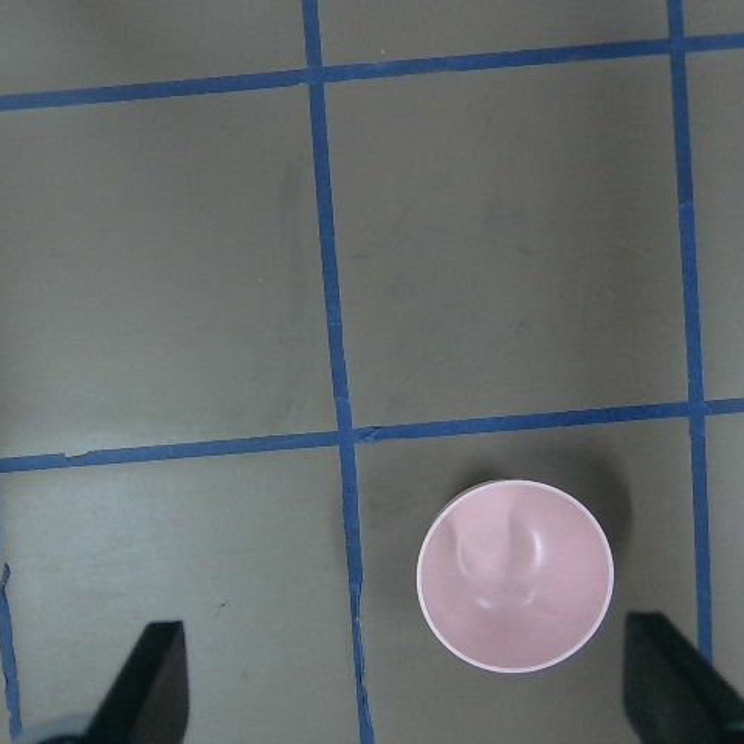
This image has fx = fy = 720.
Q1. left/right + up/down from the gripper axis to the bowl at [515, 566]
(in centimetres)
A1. Right 9.8 cm and down 10.5 cm

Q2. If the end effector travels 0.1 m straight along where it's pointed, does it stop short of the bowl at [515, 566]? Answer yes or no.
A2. Yes

